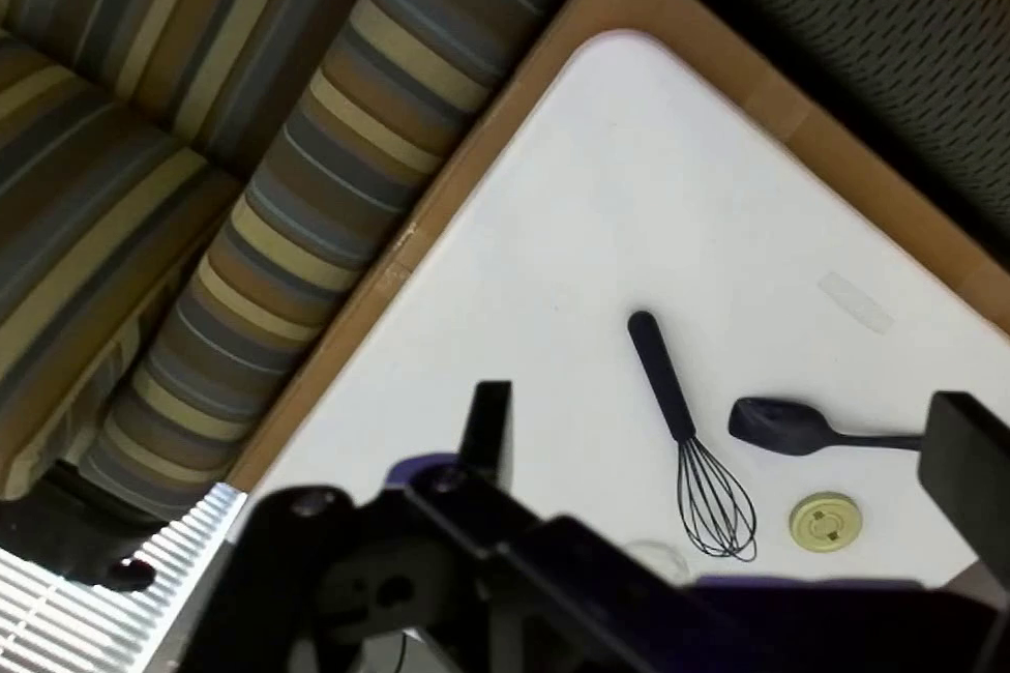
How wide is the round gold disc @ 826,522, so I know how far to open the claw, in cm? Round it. 7
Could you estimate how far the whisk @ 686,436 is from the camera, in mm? 663
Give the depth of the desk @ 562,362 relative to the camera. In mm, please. 656
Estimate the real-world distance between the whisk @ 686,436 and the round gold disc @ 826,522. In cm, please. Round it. 17
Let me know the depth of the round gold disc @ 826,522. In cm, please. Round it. 72
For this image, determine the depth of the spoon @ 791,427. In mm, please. 656
